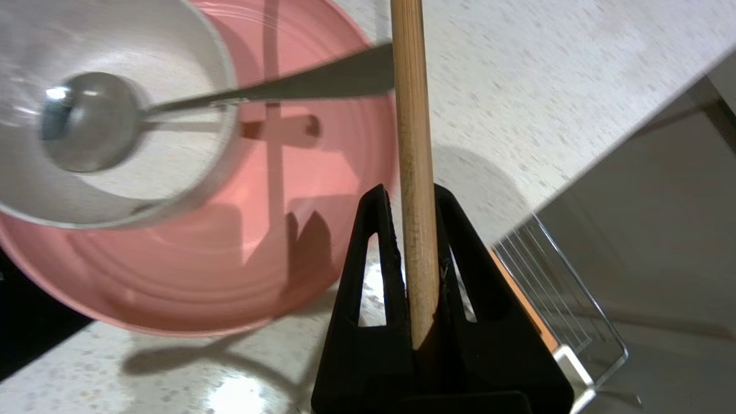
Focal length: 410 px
Estimate depth: the pink plate at 328,192. (Unit: centimeters)
21.5
Can you tell how far the counter at 541,66 is from the camera (centimeters)?
24.1
What's the depth of the spot at 527,163 in this frame (centimeters)?
23.4
Estimate depth: the spot at 32,305. (Unit: centimeters)
20.7
In three-dimensional space, how far apart are the pink plate at 328,192 and the counter at 541,66 (centimeters)?
14.8
Depth of the spot at 325,58 from the viewer (centimeters)?
21.7
